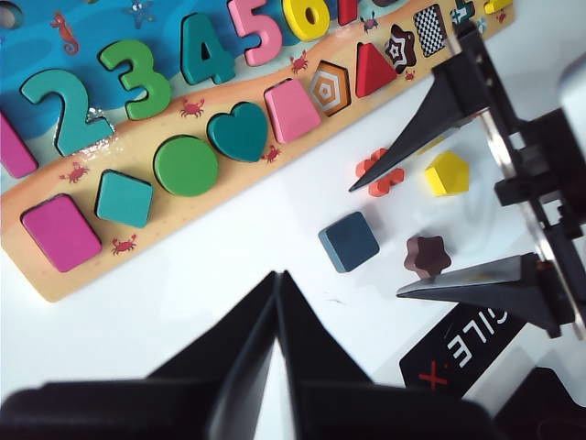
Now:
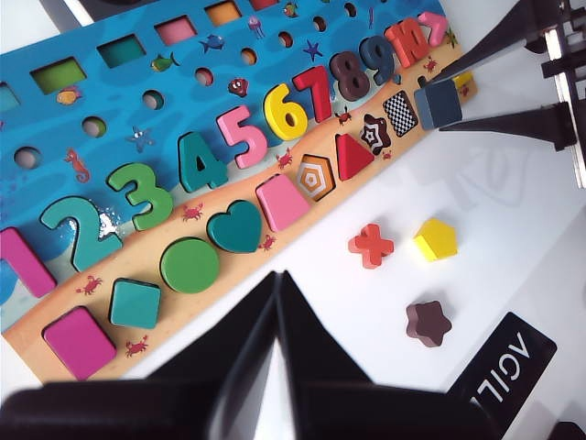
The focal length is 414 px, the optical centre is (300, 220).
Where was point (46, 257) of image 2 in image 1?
[26, 134]
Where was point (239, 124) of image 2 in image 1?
[253, 11]
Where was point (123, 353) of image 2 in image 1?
[109, 250]
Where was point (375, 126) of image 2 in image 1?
[402, 41]
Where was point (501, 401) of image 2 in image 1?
[484, 342]
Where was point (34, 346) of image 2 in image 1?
[12, 230]
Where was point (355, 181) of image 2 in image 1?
[372, 100]
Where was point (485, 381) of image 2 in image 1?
[472, 322]
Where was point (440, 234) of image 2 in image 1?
[454, 168]
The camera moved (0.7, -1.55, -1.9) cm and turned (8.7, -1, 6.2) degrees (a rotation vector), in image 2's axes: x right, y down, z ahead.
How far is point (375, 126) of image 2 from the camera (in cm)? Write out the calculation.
Match in image 1: (402, 41)
Lens distortion: small
Without the rotation = (402, 41) rotated by (-8.7, 1, -6.2) degrees = (388, 101)
Disparity in y = 101 - 126 = -25 px
Pixels from centre = 101 - 220 = -119 px
Depth = (focal length * move down - pixels from centre * move ahead) / disparity = (414 * (-1.55) - (-119) * (-1.9)) / (-25) = (-641.7 - 226.1) / (-25) = -867.8 / (-25) = 34.7 cm
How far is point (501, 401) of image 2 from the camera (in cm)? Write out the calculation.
Match in image 1: (484, 342)
Lens distortion: small
Without the rotation = (484, 342) rotated by (-8.7, 1, -6.2) degrees = (520, 392)
Disparity in x = 520 - 501 = 19 px
Pixels from centre = 520 - 300 = 220 px
Depth = (focal length * move right - pixels from centre * move ahead) / disparity = (414 * 0.7 - 220 * (-1.9)) / 19 = (289.8 - (-418)) / 19 = 707.8 / 19 = 37.3 cm
